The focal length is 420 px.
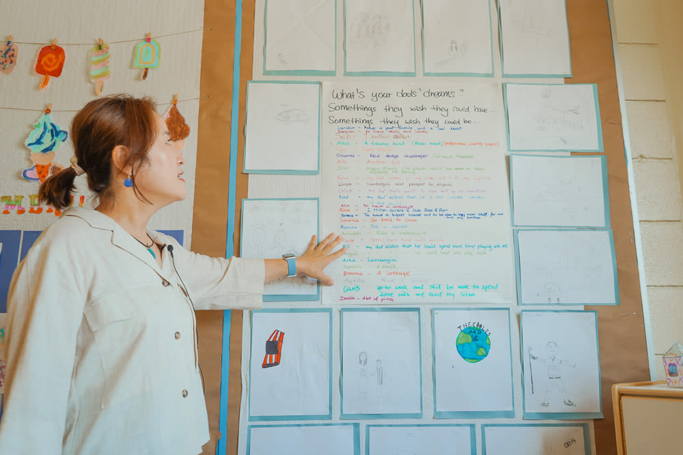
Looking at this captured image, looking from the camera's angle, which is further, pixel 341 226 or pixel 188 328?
pixel 341 226

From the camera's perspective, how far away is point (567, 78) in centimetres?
161

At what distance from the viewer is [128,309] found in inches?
38.5

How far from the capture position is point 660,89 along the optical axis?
1.62 m

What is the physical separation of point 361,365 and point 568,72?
1331 mm

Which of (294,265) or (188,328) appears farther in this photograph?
(294,265)

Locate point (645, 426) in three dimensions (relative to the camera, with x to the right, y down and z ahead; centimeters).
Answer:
(86, 56, 120)

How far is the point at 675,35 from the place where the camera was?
163 centimetres

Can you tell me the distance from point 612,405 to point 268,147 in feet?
4.88

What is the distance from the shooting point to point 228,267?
136 centimetres

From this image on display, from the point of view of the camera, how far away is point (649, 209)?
61.0 inches

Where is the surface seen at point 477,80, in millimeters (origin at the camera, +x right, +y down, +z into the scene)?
(512, -557, 1603)

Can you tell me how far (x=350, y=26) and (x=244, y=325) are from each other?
1171mm

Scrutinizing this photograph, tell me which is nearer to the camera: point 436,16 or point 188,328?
point 188,328

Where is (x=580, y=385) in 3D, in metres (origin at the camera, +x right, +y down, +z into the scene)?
(0.82, 0.54, 1.46)

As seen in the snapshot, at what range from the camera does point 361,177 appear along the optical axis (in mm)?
1533

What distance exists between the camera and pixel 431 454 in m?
1.42

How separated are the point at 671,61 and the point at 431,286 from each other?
1.27 meters

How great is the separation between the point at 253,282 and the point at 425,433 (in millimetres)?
769

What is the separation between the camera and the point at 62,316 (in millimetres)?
892

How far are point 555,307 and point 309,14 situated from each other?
1406 millimetres
